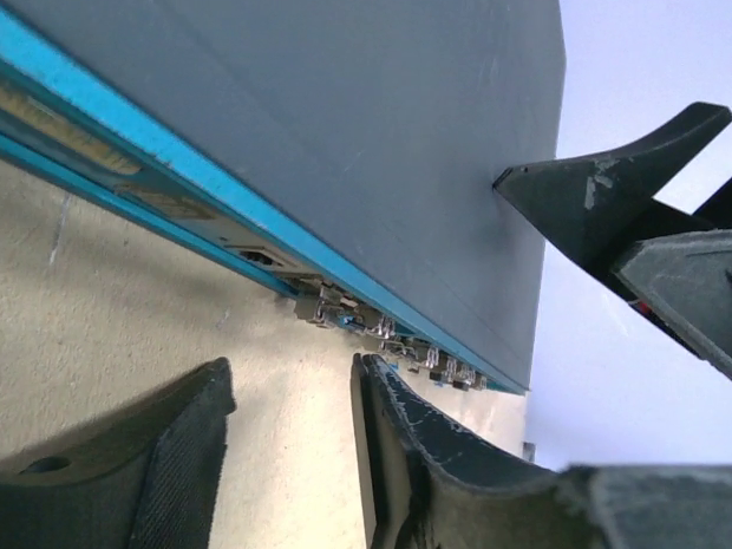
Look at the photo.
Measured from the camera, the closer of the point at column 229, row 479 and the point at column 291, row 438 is the point at column 229, row 479.
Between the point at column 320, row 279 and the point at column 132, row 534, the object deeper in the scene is the point at column 320, row 279.
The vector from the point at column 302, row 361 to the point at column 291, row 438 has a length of 1.1 in.
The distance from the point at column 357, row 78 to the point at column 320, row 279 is 2.1 in.
